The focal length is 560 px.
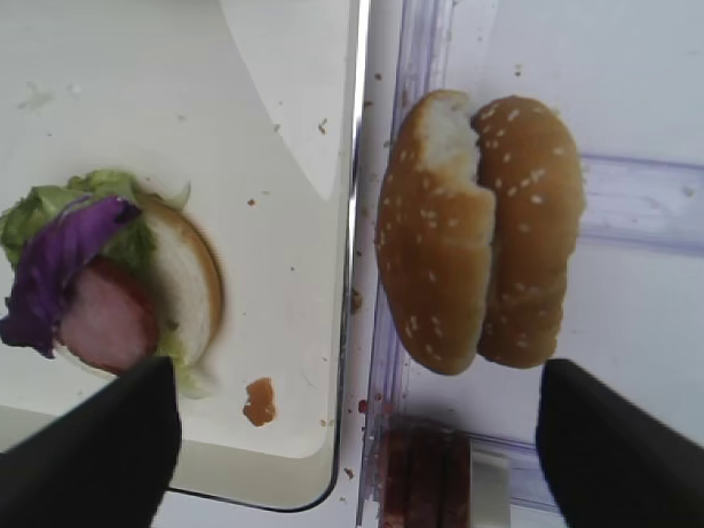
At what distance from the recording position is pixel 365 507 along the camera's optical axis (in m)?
0.293

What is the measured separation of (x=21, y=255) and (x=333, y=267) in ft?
0.407

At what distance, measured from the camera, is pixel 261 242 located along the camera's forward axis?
246mm

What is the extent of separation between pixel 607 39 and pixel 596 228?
6.9 centimetres

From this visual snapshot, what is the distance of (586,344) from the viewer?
0.236m

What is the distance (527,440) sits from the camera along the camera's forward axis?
10.19 inches

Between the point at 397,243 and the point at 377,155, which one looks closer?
the point at 397,243

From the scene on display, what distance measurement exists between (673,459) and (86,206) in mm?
204

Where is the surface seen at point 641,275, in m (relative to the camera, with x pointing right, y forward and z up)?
(0.114, 0.221, -0.004)

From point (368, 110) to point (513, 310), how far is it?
0.105m

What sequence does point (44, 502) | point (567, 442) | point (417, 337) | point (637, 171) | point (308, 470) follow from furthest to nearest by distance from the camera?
point (308, 470)
point (637, 171)
point (417, 337)
point (567, 442)
point (44, 502)

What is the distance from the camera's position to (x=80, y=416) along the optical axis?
9.3 centimetres

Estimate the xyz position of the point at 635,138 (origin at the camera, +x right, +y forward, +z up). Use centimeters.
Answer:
(10.4, 20.3, 4.6)

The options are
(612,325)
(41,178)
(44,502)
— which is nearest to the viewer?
(44,502)

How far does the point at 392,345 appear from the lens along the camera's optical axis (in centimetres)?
25.4

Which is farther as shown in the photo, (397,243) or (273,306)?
(273,306)

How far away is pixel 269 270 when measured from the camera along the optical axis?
250 millimetres

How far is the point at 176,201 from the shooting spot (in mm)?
246

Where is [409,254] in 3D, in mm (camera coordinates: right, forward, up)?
(15, 148, 2)

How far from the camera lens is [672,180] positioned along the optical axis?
0.206m

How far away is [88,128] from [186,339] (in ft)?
0.330

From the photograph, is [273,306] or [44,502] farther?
[273,306]

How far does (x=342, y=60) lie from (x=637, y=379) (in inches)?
7.05
